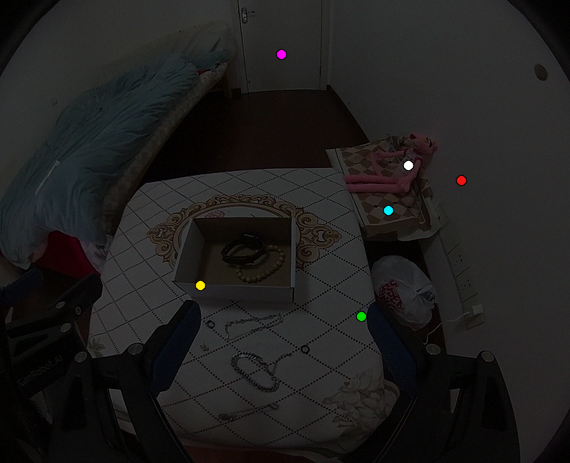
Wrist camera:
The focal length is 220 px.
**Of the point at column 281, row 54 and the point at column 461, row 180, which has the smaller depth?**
the point at column 461, row 180

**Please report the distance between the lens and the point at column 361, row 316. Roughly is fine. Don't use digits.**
thirty-two centimetres

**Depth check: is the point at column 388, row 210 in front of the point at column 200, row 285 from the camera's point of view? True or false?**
false

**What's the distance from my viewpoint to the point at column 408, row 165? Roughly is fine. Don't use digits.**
sixty-eight centimetres

